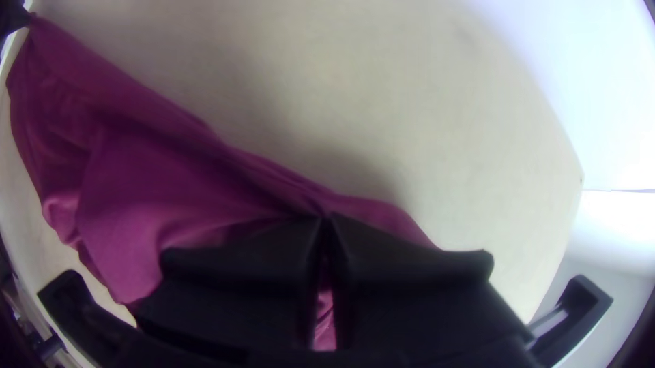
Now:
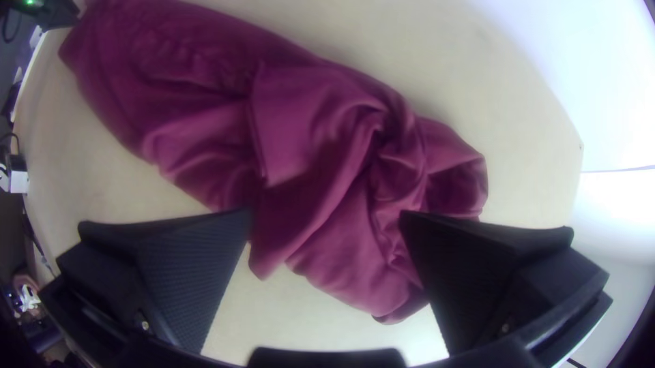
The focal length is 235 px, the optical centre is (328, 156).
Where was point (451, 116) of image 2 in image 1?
[401, 175]
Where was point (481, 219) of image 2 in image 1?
hidden
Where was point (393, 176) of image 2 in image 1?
hidden
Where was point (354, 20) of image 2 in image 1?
[253, 25]
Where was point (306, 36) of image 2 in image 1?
[182, 62]
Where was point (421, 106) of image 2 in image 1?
[349, 164]
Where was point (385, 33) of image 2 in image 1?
[300, 41]
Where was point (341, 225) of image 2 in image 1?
hidden
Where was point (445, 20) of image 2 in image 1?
[408, 14]
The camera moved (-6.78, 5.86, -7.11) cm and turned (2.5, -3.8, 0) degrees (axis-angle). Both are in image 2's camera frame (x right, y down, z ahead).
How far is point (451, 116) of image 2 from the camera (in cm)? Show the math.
Match in image 1: (401, 175)
Lens distortion: too large to triangulate
Depth by eye ~ 21.1 cm
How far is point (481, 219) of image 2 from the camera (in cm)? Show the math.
Match in image 1: hidden, so can't triangulate
Depth by eye ~ 20.4 cm
